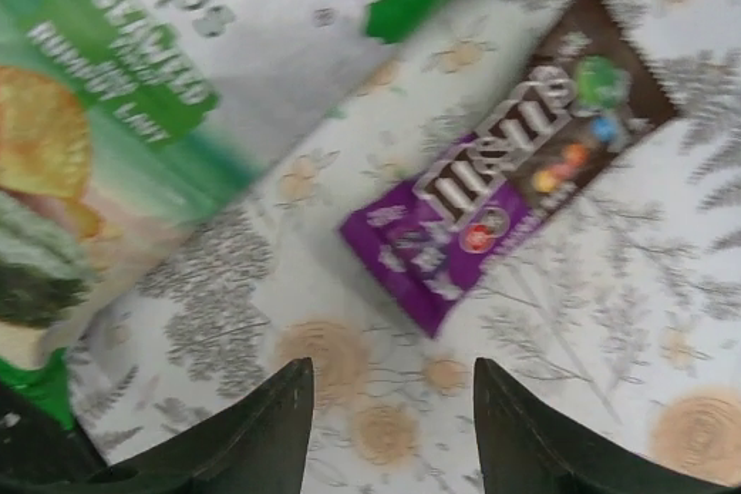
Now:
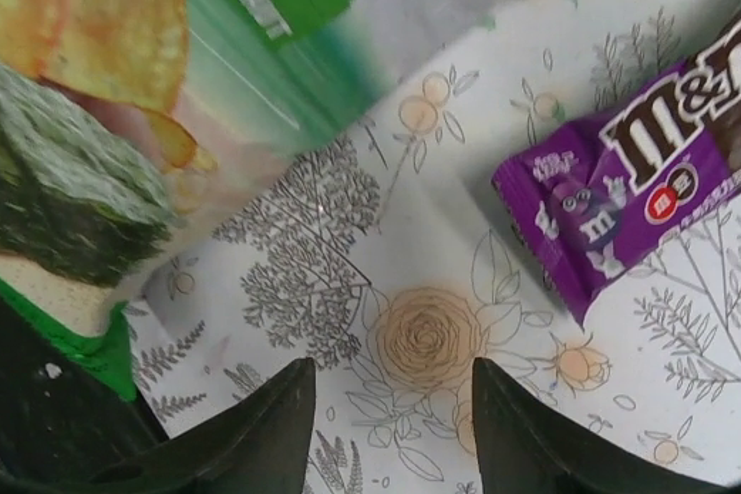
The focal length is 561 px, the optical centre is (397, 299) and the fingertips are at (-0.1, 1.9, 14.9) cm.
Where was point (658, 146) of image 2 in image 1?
[465, 194]
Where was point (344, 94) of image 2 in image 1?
[219, 177]
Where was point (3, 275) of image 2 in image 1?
out of view
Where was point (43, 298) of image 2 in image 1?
out of view
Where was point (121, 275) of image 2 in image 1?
[52, 319]
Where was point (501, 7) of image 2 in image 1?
[348, 103]
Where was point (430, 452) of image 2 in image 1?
[331, 460]
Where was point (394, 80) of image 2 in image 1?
[265, 163]
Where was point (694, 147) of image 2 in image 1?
[498, 194]
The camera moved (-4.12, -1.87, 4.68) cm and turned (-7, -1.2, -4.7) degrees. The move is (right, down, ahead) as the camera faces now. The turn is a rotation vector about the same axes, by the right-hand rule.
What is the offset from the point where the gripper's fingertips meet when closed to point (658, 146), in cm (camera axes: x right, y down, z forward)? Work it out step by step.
Same point in image 1: (465, 194)
Lens distortion: small
Without the rotation = (465, 194) rotated by (7, 1.2, 4.7) degrees = (491, 127)
Shift in x = 491 − 658 = -167 px
Pixels from centre = 491 − 397 = 94 px
Depth = (focal length × move right − pixels from centre × move ahead) ÷ shift = (561 × (-4.12) − 94 × 4.68) ÷ (-167) = (-2311.32 − 439.92) ÷ (-167) = -2751.24 ÷ (-167) = 16.5 cm
Right of the camera ≈ 7.8 cm
Down from the camera ≈ -4.6 cm
Offset = (right, down, depth) − fingertips = (7.8, -4.6, 16.5) − (-0.1, 1.9, 14.9) = (7.9, -6.5, 1.6) cm
Between the fingers? no
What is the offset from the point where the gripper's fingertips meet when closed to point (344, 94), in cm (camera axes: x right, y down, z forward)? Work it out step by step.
Same point in image 1: (219, 177)
Lens distortion: small
Without the rotation = (219, 177) rotated by (7, 1.2, 4.7) degrees = (239, 90)
Shift in x = 239 − 344 = -105 px
Pixels from centre = 239 − 397 = -158 px
Depth = (focal length × move right − pixels from centre × move ahead) ÷ shift = (561 × (-4.12) − (-158) × 4.68) ÷ (-105) = (-2311.32 − (-739.44)) ÷ (-105) = -1571.88 ÷ (-105) = 15.0 cm
Right of the camera = (x − centre x) × depth ÷ focal length = (344 − 397) × 15.0 ÷ 561 = -1.4 cm
Down from the camera = (y − centre y) × depth ÷ focal length = (94 − 299) × 15.0 ÷ 561 = -5.5 cm
Offset = (right, down, depth) − fingertips = (-1.4, -5.5, 15.0) − (-0.1, 1.9, 14.9) = (-1.3, -7.4, 0.1) cm
Between the fingers? no
